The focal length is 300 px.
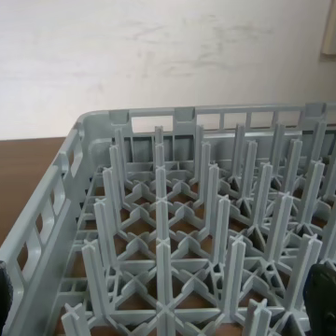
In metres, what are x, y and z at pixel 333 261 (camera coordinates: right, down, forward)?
(0.161, 0.091, 0.301)

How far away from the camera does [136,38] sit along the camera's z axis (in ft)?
1.774

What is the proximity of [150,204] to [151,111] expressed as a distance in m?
0.144

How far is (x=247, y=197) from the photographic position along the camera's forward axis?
0.394 meters

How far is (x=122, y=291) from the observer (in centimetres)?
26.8

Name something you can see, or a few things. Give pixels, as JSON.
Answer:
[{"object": "rack", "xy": [232, 205]}]

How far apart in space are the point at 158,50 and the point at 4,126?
1.131 ft

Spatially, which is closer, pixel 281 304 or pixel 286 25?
pixel 281 304

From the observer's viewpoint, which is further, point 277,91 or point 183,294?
point 277,91

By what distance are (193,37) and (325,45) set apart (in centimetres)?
24.4

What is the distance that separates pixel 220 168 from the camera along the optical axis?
1.529 ft

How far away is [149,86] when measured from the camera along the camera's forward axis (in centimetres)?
58.3

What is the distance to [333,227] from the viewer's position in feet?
0.940

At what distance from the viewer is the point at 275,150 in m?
0.444

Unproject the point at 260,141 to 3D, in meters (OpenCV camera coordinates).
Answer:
(0.141, -0.040, 0.468)

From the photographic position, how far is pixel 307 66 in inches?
23.07

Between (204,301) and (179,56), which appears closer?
(204,301)

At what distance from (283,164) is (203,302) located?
266mm
